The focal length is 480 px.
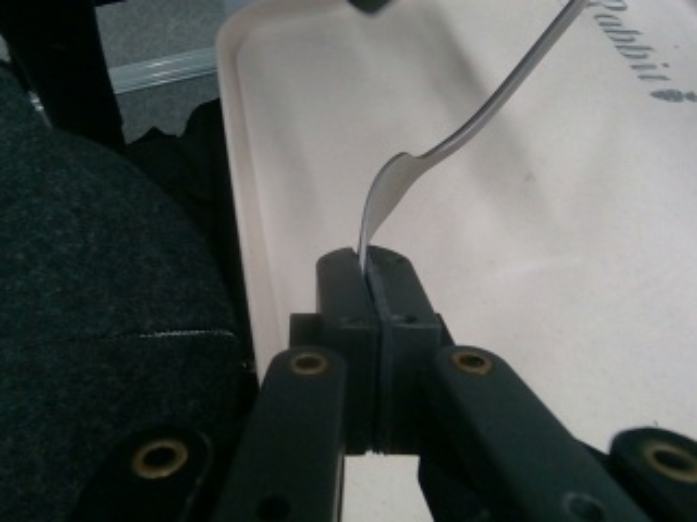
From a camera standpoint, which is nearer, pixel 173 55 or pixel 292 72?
pixel 292 72

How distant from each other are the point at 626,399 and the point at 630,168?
10.6 cm

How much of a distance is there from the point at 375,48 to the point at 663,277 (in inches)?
7.08

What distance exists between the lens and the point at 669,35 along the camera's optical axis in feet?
0.85

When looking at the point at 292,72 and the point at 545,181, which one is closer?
the point at 545,181

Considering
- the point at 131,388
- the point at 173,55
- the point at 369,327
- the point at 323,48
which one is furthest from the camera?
the point at 173,55

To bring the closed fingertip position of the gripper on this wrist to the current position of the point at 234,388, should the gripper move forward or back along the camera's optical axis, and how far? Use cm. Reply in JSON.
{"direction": "forward", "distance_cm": 8.1}

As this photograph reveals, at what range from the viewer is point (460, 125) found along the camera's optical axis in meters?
0.24

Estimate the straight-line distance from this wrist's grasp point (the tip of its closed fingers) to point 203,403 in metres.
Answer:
0.11

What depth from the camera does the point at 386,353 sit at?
82 mm

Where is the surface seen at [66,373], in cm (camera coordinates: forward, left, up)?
(15.7, 9.8, -3.9)

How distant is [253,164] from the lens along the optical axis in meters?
0.23

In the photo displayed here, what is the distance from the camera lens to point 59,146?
8.58 inches

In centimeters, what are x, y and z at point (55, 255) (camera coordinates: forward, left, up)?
(17.6, 11.4, 0.2)

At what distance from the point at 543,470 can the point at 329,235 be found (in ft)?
0.54

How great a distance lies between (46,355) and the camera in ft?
0.51

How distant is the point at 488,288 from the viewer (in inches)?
7.77

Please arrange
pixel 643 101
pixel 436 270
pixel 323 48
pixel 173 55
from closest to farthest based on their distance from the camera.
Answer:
1. pixel 436 270
2. pixel 643 101
3. pixel 323 48
4. pixel 173 55

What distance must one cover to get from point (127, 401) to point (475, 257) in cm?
14.9

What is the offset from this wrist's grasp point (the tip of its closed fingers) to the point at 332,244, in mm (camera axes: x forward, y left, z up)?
(96, 9, 14)

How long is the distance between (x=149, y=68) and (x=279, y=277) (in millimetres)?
1136

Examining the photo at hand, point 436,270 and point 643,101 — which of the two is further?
point 643,101

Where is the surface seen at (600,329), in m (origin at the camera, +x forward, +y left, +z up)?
(0.188, -0.096, -0.026)

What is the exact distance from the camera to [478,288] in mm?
197

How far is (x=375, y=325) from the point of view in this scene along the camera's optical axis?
83 mm

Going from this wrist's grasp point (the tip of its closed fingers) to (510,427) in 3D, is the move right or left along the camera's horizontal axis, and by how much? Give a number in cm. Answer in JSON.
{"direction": "right", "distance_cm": 1.9}

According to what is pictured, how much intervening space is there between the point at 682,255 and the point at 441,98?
5.04 inches
